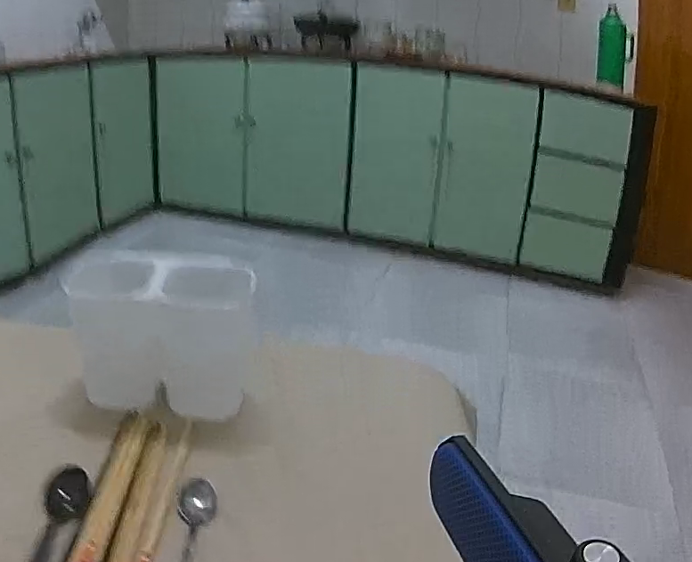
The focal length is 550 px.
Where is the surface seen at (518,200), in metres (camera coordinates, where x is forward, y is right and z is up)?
(2.041, 0.682, 0.303)

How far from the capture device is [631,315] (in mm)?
1946

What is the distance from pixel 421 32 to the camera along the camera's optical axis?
199.8 cm

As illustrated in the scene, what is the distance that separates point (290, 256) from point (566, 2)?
1.74 meters

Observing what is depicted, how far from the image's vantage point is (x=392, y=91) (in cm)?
201.7

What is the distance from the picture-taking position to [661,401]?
143.4 cm

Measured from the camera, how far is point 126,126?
2142 millimetres

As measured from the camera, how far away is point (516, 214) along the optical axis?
6.772ft

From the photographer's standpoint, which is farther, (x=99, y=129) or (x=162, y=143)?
(x=162, y=143)

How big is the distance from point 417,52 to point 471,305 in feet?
3.33

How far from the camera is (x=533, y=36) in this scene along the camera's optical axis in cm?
225.6

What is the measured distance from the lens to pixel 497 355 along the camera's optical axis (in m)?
1.59

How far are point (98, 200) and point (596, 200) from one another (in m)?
1.98

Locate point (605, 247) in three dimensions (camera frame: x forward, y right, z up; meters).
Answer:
(1.995, 1.041, 0.131)

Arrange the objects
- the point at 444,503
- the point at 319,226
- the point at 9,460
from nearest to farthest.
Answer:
the point at 444,503
the point at 9,460
the point at 319,226

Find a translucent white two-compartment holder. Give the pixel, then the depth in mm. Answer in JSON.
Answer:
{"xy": [162, 335], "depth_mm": 403}

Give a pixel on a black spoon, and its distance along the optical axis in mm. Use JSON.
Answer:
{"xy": [52, 535], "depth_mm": 303}

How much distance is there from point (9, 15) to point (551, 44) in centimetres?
247.0

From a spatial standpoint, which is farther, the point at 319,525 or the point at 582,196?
the point at 582,196

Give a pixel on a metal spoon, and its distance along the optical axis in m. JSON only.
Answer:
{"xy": [186, 557], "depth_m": 0.312}
